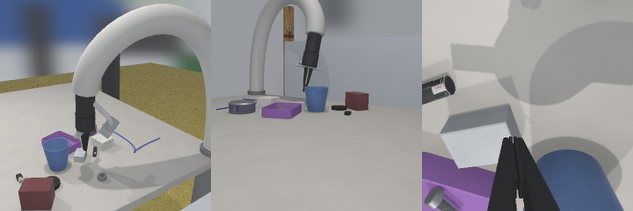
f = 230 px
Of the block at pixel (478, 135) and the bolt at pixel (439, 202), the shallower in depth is the block.
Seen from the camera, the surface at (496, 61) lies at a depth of 6.2 inches.
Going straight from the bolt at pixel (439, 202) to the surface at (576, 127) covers 5.8 inches.
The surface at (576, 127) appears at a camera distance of 7.2 inches.
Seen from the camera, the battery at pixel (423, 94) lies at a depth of 6.2 inches.
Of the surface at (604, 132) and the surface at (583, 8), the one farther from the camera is the surface at (604, 132).
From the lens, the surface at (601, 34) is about 5.7 inches away.
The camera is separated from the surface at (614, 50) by 5.9 inches.
